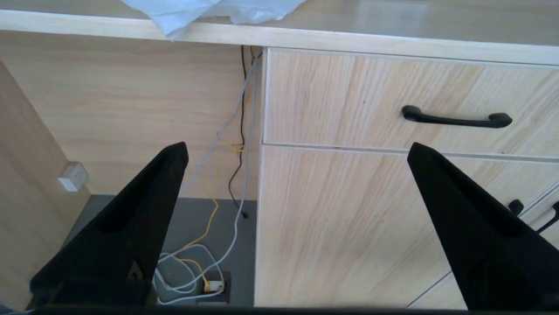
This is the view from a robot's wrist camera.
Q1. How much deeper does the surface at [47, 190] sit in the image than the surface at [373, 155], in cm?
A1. By about 55.3 centimeters.

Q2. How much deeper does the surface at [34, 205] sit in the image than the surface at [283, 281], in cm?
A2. By about 23.6 centimeters.

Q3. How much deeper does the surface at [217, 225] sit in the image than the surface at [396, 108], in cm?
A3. By about 76.8 centimeters.

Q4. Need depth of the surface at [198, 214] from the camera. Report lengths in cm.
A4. Around 107.7 centimeters.

